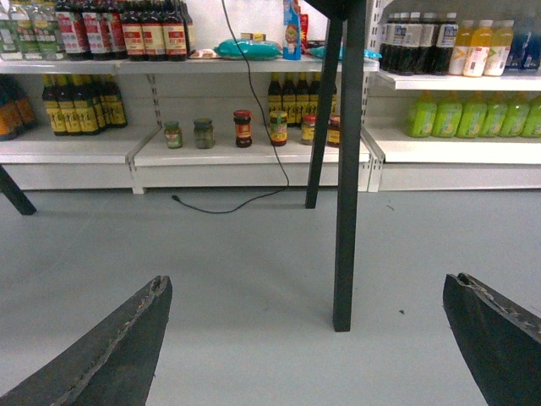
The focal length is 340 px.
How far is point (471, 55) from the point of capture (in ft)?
3.98

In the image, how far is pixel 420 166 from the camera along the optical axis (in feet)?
4.27

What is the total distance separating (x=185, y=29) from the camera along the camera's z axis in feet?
3.82

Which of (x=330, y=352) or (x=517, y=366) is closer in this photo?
(x=517, y=366)

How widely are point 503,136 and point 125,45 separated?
1.57m

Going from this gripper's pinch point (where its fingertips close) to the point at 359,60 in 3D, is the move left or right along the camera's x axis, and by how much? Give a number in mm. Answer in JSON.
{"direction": "right", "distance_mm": 140}

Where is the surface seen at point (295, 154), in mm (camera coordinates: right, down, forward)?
(70, -204, 1260)

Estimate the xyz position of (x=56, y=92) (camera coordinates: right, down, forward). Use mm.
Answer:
(-876, -464, 1338)

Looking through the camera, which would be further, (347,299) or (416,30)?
(416,30)

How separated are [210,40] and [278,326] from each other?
1194mm

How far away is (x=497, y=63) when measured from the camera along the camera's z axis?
4.067 feet

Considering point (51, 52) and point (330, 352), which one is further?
point (51, 52)

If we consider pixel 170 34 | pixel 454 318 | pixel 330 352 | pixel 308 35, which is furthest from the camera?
pixel 308 35

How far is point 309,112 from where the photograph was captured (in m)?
1.50

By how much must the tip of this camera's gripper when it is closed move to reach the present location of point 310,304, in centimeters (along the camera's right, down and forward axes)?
(7.7, 21.8, 74.8)

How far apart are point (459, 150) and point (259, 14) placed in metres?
0.96

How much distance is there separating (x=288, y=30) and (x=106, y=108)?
87.1 centimetres

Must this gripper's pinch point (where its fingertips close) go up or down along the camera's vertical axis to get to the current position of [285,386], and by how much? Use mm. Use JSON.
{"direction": "down", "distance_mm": 328}

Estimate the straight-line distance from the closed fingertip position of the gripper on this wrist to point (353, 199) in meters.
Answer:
0.63

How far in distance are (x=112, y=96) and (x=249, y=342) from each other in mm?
1240

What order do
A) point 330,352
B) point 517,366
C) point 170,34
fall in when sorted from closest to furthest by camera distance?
point 517,366
point 330,352
point 170,34

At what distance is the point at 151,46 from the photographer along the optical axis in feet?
3.76

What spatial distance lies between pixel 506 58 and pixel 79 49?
64.33 inches

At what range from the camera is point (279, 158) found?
49.29 inches

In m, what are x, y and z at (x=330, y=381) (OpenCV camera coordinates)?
(0.109, 0.345, 0.675)

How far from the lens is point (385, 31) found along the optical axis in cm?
135.3

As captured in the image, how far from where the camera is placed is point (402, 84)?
118.5 cm
